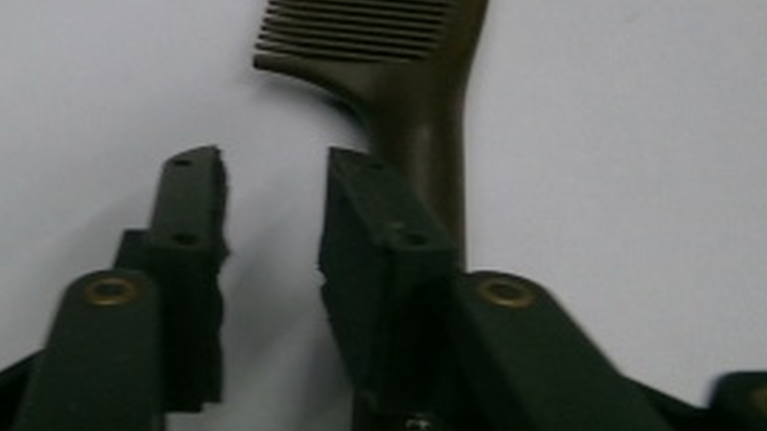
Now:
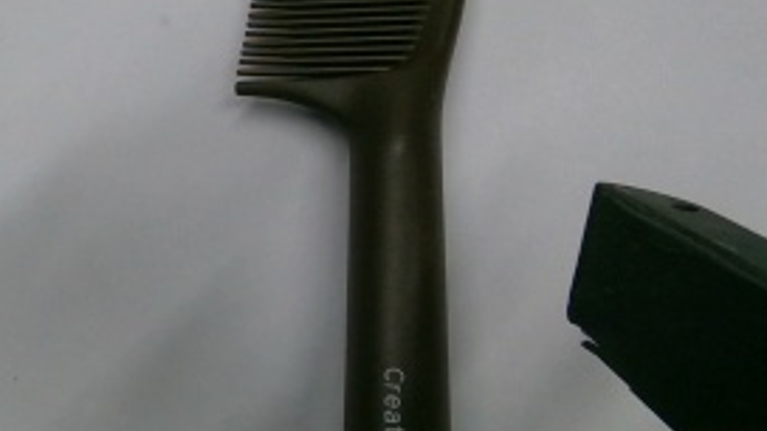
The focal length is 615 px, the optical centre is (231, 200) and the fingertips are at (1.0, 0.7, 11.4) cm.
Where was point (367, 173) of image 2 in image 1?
[392, 154]
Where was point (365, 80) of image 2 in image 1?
[388, 67]
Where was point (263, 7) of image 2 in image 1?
out of view
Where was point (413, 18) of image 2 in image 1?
[436, 18]
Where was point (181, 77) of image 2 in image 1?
[193, 47]
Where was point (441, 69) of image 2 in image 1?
[465, 66]
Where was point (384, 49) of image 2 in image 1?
[407, 43]
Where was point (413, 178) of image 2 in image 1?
[439, 165]
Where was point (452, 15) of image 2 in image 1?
[476, 19]
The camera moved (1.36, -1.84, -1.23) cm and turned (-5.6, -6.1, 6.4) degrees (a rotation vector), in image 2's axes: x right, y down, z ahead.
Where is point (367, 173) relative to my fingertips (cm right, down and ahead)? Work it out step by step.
Match in image 1: (392, 154)
Lens distortion: small
Corrected for the turn = (392, 154) rotated by (5.6, 6.1, -6.4) degrees = (457, 68)
Shift in y = 68 - 173 = -105 px
Pixels from centre = 68 - 200 = -132 px
Depth = (focal length * move down - pixels from centre * move ahead) / shift = (615 * (-1.84) - (-132) * (-1.23)) / (-105) = (-1131.6 - 162.36) / (-105) = -1293.96 / (-105) = 12.3 cm
Right of the camera = (x - centre x) * depth / focal length = (367 - 231) * 12.3 / 615 = 2.7 cm
Down from the camera = (y - centre y) * depth / focal length = (173 - 200) * 12.3 / 615 = -0.5 cm
Offset = (right, down, depth) - fingertips = (2.7, -0.5, 12.3) - (1.0, 0.7, 11.4) = (1.7, -1.2, 0.9) cm
Is that point where the fingertips would close? maybe
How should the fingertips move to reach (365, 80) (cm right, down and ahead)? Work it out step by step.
Match in image 1: (388, 67)
Lens distortion: small
Corrected for the turn = (388, 67) rotated by (5.6, 6.1, -6.4) degrees = (445, -25)
Shift in y = -25 - 80 = -105 px
Pixels from centre = -25 - 200 = -225 px
Depth = (focal length * move down - pixels from centre * move ahead) / shift = (615 * (-1.84) - (-225) * (-1.23)) / (-105) = (-1131.6 - 276.75) / (-105) = -1408.35 / (-105) = 13.4 cm
Right of the camera = (x - centre x) * depth / focal length = (365 - 231) * 13.4 / 615 = 2.9 cm
Down from the camera = (y - centre y) * depth / focal length = (80 - 200) * 13.4 / 615 = -2.6 cm
Offset = (right, down, depth) - fingertips = (2.9, -2.6, 13.4) - (1.0, 0.7, 11.4) = (1.9, -3.3, 2.0) cm
Is that point where the fingertips would close? no
